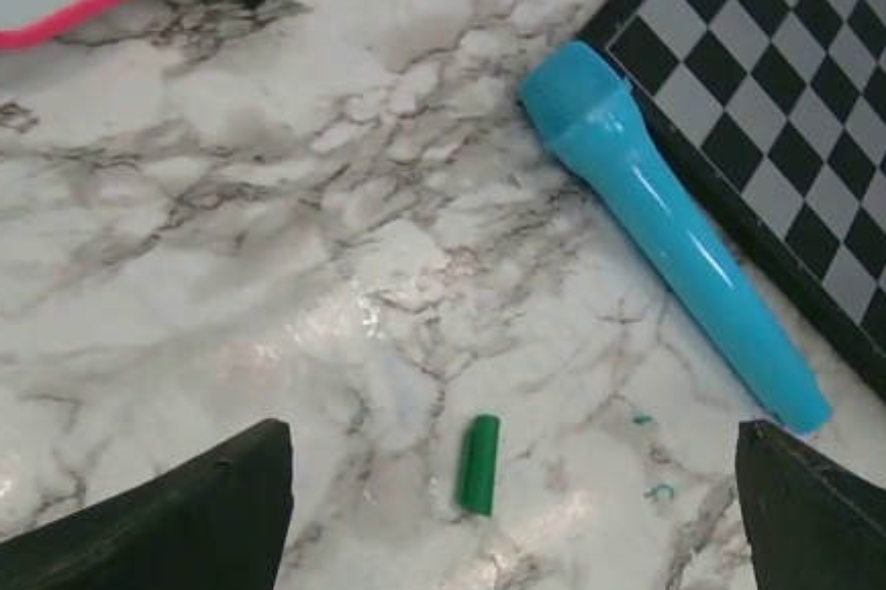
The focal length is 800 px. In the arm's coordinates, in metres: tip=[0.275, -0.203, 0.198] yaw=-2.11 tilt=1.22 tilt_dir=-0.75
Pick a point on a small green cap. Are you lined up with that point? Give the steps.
Small green cap: pixel (482, 437)
Spot straight below the gripper: (282, 503)
Error right in the image: about 0.078 m
Error up in the image: about 0.031 m
Image right, in the arm's axes = (cos(yaw), sin(yaw)) = (cos(-2.11), sin(-2.11)) = (-0.513, -0.858)
Image up, in the arm's axes = (-sin(yaw), cos(yaw)) = (0.858, -0.513)
Move = error right * image right + error up * image up = 0.078 * (-0.513, -0.858) + 0.031 * (0.858, -0.513) = (-0.013, -0.083) m
Goal = tip + move = (0.275, -0.203) + (-0.013, -0.083) = (0.262, -0.286) m
Distance to move = sqrt((-0.013)^2 + (-0.083)^2) = 0.084 m
Lined up (within 0.02 m)? 0.084 >= 0.02, so no
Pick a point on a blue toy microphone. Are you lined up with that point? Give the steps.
Blue toy microphone: pixel (580, 109)
Spot straight below the gripper: (282, 503)
Error right in the image: about 0.105 m
Error up in the image: about 0.177 m
Image right, in the arm's axes = (cos(yaw), sin(yaw)) = (cos(-2.11), sin(-2.11)) = (-0.513, -0.858)
Image up, in the arm's axes = (-sin(yaw), cos(yaw)) = (0.858, -0.513)
Move = error right * image right + error up * image up = 0.105 * (-0.513, -0.858) + 0.177 * (0.858, -0.513) = (0.098, -0.181) m
Goal = tip + move = (0.275, -0.203) + (0.098, -0.181) = (0.373, -0.384) m
Distance to move = sqrt(0.098^2 + (-0.181)^2) = 0.206 m
Lined up (within 0.02 m)? 0.206 >= 0.02, so no
